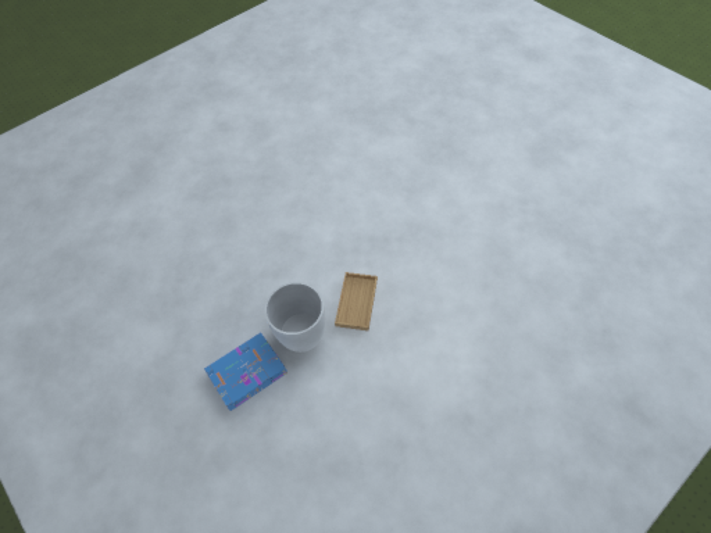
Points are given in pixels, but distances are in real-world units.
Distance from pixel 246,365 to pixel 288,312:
86 mm
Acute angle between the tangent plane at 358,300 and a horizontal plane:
0 deg
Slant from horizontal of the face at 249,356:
0 deg
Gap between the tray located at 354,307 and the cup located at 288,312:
15 mm
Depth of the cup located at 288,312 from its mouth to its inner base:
67 mm
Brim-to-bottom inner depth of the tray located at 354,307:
8 mm
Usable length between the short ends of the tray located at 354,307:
74 mm
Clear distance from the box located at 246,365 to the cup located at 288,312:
12 mm
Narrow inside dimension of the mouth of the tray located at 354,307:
40 mm
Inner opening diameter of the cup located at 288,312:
66 mm
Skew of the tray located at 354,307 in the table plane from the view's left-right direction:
80 deg
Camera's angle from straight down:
32 deg
